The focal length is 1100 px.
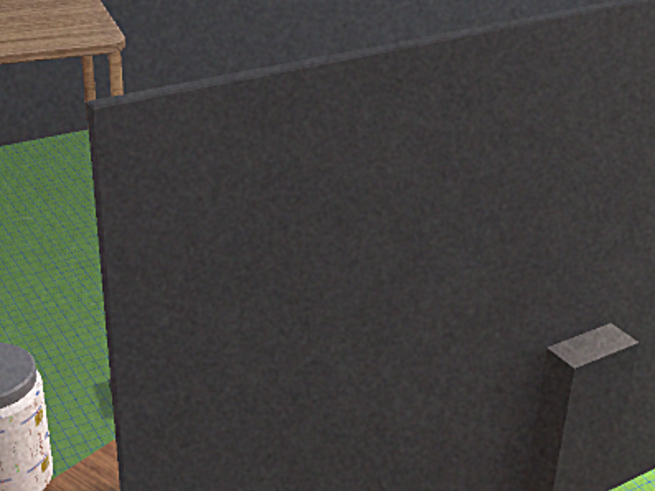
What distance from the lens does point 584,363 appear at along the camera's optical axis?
67.5 cm

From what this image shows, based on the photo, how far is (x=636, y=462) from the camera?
816 mm

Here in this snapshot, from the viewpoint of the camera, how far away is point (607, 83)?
61.0cm

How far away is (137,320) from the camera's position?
50.9 centimetres

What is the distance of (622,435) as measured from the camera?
789 millimetres

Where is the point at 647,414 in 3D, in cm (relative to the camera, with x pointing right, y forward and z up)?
(23.1, 79.4, -12.2)

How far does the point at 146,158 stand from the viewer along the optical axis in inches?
18.62

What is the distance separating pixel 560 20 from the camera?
0.569 m

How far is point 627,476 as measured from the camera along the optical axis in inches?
32.27
